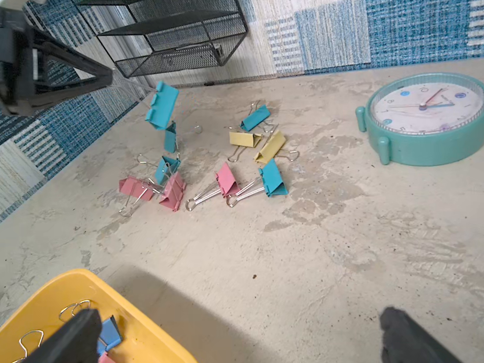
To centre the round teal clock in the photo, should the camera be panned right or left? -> Right
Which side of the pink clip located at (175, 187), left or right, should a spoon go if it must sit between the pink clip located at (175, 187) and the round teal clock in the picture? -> Right
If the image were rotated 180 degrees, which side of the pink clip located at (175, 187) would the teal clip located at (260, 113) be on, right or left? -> Left
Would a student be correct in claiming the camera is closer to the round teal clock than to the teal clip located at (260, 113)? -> Yes
